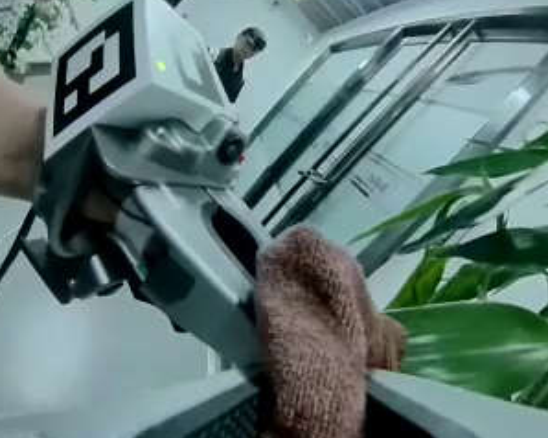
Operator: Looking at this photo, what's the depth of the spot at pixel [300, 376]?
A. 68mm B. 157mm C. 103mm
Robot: A
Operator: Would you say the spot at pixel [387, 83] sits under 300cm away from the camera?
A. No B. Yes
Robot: B
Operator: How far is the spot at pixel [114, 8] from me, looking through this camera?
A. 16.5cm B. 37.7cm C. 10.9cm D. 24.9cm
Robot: C
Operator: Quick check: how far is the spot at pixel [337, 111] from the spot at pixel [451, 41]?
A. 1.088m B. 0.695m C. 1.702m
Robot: A
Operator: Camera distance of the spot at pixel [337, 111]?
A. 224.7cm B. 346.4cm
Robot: A
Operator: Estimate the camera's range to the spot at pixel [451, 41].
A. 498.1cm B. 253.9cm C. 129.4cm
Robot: C
